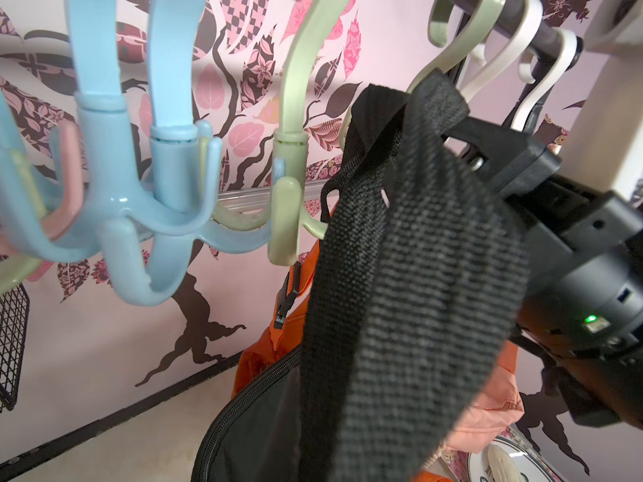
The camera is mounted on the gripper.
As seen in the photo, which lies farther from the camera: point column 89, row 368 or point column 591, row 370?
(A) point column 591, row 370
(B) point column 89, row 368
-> (B) point column 89, row 368
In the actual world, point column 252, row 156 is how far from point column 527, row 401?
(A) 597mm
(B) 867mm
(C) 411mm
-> (B) 867mm
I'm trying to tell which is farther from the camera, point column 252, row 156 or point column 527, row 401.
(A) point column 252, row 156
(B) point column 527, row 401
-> (B) point column 527, row 401
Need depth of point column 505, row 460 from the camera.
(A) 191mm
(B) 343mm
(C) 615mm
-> (C) 615mm
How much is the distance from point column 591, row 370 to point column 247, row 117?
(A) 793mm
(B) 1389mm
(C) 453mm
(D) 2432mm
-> (C) 453mm
